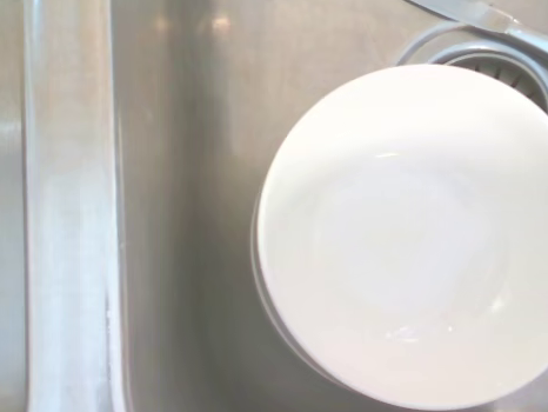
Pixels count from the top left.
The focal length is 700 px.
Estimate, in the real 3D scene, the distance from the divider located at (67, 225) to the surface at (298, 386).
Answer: 21.8 cm
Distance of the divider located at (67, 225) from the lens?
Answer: 23.8 cm
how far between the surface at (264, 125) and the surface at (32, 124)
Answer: 19.6 cm
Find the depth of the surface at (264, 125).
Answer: 42.1 cm
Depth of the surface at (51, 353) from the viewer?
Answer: 23.3 cm
